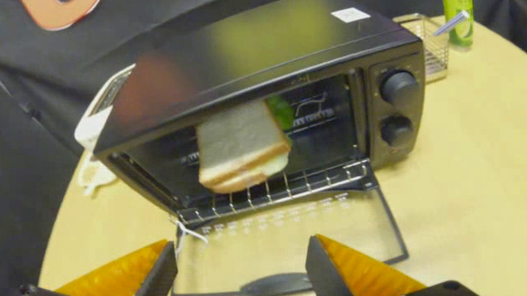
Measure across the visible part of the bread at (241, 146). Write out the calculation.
Real span ≈ 9.6 cm
Opposite edges: (199, 163), (282, 131)
Span in the image = √((282 - 199)² + (163 - 131)²) = 89 px
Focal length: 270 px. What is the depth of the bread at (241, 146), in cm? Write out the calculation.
Distance from the camera = focal length · real span / span in the image = 270 · 9.6 / 89 = 29.1 cm
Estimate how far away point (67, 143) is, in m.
0.862
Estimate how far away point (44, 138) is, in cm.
81.4
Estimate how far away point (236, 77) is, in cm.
21.8
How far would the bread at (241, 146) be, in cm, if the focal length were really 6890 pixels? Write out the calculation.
Distance from the camera = focal length · real span / span in the image = 6890 · 9.6 / 89 = 743.2 cm
